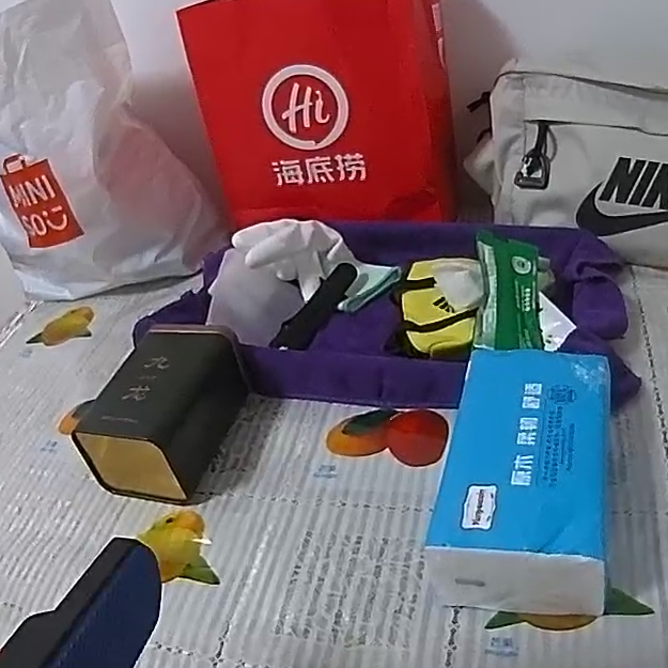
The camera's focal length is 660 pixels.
Q1. The purple cloth tray is how far from the camera, in meters? Leave out the unit.
A1. 0.462

Q2. the blue tissue pack how wide
Answer in meters. Leave out the unit.
A2. 0.085

Q3. Of the two, the green packet and the blue tissue pack, which is closest to the camera?
A3. blue tissue pack

